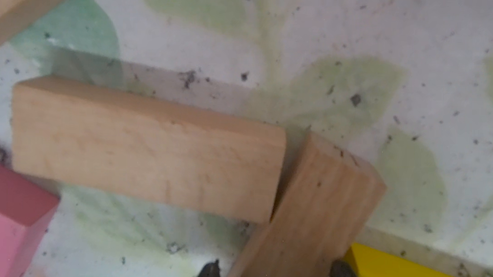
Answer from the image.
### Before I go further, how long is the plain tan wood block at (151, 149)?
The true length of the plain tan wood block at (151, 149), not its pixel size, is 3.0 inches.

